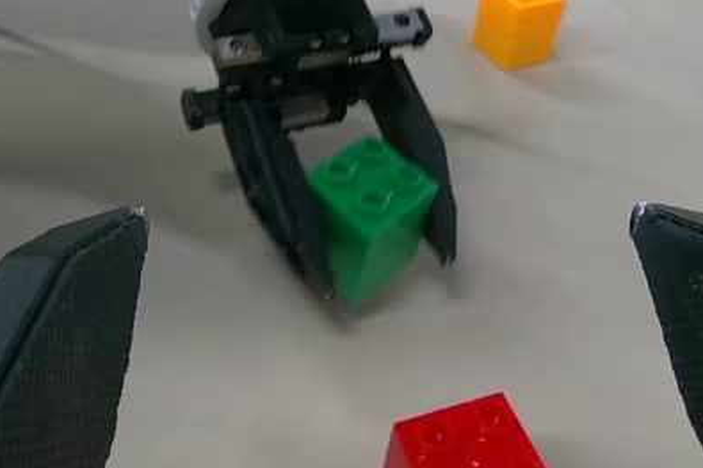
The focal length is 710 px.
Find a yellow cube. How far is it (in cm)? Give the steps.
Location: (524, 4)
Edge pixels: (478, 9), (558, 27)
Apparent size = sqrt((558 - 478)**2 + (27 - 9)**2) = 82 px
Actual size ~ 4.1 cm
Depth = focal length * actual size / apparent size = 710 * 4.1 / 82 = 35.5 cm
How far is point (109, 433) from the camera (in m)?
0.08
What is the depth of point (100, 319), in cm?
8.1
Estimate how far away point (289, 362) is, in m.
0.23
